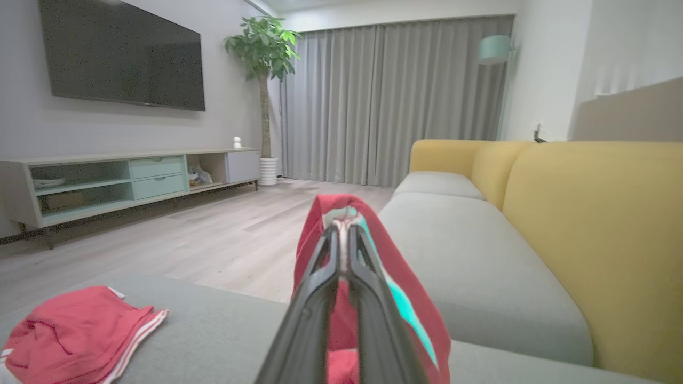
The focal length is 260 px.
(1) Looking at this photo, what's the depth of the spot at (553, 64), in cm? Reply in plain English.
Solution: The estimated depth of the spot at (553, 64) from the camera is 167.3 cm.
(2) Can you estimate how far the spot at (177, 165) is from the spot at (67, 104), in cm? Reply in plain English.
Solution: The straight-line distance between the spot at (67, 104) and the spot at (177, 165) is 75.4 cm.
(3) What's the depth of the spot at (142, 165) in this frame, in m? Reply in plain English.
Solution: The camera sees the spot at (142, 165) at a depth of 1.862 m.
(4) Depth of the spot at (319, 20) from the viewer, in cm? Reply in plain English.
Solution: The spot at (319, 20) has a depth from the camera of 343.3 cm.
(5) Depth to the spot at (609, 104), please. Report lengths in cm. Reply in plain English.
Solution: From the lens, the spot at (609, 104) is about 108.4 cm away.
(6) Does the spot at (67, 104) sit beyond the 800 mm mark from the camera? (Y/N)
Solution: Y.
